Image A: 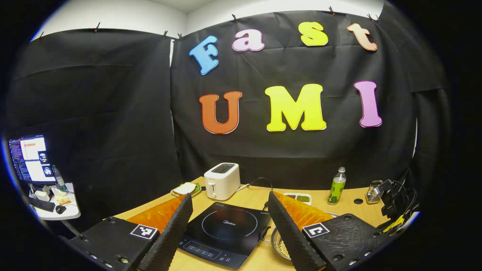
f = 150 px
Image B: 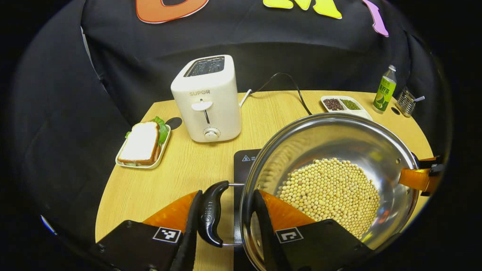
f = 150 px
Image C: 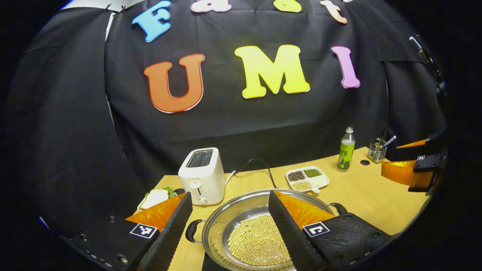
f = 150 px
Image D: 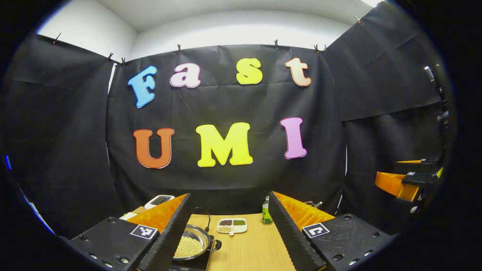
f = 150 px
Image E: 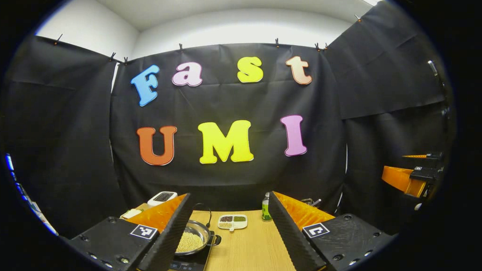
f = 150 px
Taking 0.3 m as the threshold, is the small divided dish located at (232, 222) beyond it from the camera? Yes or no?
Yes.
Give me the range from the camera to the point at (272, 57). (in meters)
I'd say 0.99 m.
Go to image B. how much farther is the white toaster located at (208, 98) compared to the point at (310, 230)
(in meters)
The white toaster located at (208, 98) is farther by 0.17 m.
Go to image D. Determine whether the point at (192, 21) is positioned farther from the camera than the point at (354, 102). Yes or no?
Yes.
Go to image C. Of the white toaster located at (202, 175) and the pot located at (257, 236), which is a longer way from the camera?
The white toaster is the more distant one.
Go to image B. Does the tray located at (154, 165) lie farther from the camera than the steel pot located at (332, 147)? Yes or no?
Yes.
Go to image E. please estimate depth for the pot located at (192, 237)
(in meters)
0.49 m.
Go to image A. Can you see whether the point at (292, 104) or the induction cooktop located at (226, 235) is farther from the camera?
The point at (292, 104) is further.
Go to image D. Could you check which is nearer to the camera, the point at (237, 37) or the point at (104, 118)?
the point at (104, 118)
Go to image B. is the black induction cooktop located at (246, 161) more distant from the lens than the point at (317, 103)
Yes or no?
No.
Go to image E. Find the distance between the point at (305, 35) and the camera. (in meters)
Roughly 1.04 m.
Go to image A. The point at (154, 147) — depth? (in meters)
I'd say 0.95 m.
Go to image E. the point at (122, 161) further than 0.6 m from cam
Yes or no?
Yes.
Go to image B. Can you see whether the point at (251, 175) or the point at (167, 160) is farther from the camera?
Looks like the point at (167, 160).
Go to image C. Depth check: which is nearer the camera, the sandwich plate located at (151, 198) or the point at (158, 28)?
The sandwich plate located at (151, 198) is closer to the camera.
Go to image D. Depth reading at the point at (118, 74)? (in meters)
Estimated at 0.86 m.
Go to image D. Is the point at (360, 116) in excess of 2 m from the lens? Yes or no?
No.
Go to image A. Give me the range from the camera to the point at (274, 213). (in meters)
0.13 m or so.
